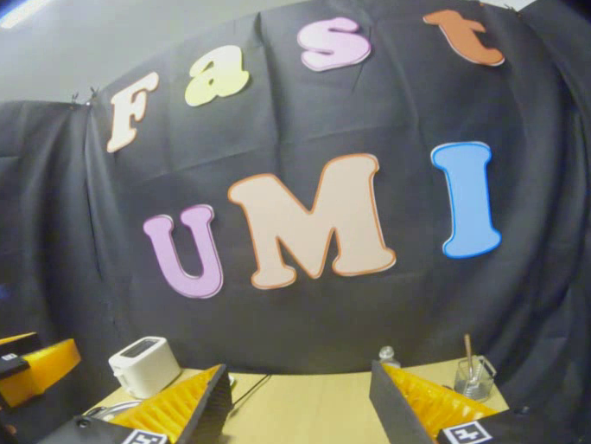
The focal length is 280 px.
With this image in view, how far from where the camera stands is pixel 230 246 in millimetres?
686

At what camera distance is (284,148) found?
61.9 cm

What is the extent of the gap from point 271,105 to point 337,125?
0.164 m

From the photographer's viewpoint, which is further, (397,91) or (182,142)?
(182,142)

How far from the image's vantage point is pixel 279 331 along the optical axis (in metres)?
0.694

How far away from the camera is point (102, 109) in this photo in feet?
2.400

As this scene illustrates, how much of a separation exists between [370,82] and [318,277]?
54.3 cm

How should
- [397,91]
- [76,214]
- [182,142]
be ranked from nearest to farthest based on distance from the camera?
[397,91], [182,142], [76,214]

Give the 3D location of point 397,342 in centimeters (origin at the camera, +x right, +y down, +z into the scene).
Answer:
(27.4, 35.5, 63.8)

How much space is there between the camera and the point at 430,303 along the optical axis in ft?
1.988

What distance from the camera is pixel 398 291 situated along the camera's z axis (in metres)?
0.620

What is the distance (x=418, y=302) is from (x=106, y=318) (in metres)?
1.114

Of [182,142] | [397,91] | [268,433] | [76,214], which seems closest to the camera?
[268,433]

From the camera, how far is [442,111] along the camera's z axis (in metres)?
0.533

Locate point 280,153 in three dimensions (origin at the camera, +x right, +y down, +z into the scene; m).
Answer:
(-0.034, -0.180, 0.623)

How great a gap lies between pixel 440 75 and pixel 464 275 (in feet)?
1.830

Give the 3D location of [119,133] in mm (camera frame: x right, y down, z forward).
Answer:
(-562, -345, 729)

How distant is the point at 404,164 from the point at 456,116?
0.198 meters

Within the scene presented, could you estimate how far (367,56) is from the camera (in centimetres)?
54.8

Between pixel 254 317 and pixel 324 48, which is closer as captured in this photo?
pixel 324 48

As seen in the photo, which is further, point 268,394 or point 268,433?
point 268,394

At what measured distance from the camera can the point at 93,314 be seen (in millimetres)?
873

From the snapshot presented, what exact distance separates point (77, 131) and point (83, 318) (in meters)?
0.893
